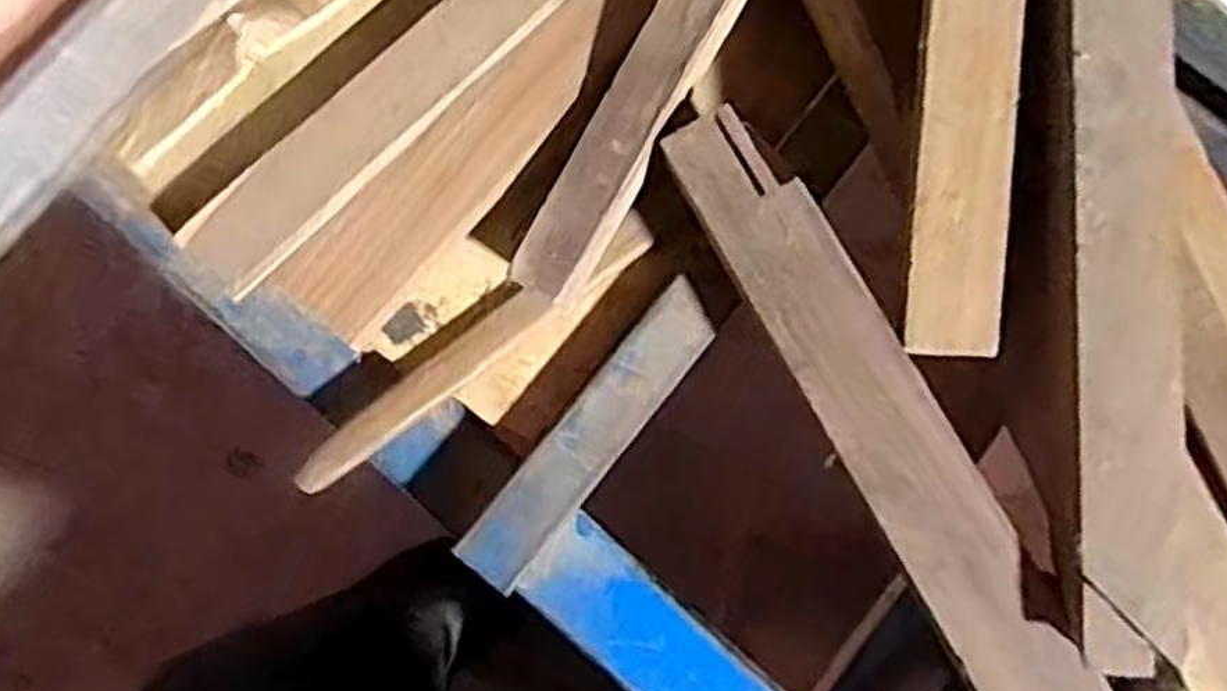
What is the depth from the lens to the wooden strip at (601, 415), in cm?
55.4
